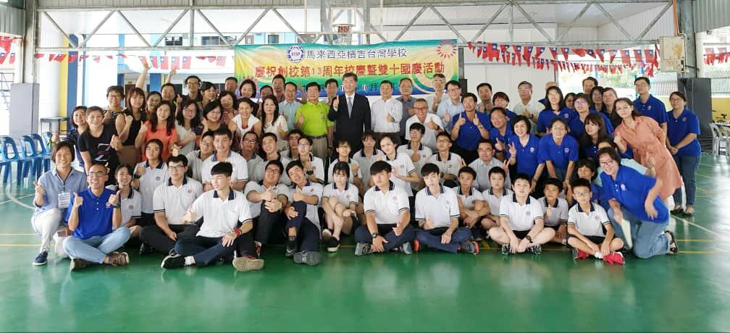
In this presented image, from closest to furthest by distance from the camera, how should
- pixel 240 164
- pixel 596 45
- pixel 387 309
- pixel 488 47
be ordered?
pixel 387 309, pixel 240 164, pixel 488 47, pixel 596 45

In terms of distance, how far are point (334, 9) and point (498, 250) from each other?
5086mm

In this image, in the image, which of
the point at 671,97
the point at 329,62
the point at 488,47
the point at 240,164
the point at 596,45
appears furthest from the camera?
the point at 596,45

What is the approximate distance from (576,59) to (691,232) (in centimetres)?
1321

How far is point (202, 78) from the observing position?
20.6 meters

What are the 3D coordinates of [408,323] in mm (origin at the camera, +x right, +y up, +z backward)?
(244, -876, -2637)

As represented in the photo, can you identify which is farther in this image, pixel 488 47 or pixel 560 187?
pixel 488 47

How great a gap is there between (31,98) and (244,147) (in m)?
8.36

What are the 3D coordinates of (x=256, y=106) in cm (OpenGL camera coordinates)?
(-121, 67, -532)

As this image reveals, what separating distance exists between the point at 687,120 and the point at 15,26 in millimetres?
12160

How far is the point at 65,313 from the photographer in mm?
2801

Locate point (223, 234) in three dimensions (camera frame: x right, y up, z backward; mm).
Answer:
(-1151, -550, -3855)

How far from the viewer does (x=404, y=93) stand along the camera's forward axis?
573 centimetres

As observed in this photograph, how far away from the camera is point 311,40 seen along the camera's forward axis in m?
10.2

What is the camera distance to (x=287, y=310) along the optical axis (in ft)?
9.31

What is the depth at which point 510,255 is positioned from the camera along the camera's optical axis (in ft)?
13.3

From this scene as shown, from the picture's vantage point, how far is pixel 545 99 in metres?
5.48

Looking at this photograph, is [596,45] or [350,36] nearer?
[350,36]

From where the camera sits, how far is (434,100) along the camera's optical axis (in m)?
5.91

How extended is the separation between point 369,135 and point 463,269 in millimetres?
1762

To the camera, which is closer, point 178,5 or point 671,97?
point 671,97

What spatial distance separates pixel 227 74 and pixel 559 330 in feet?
66.0

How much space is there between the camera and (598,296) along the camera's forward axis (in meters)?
3.05
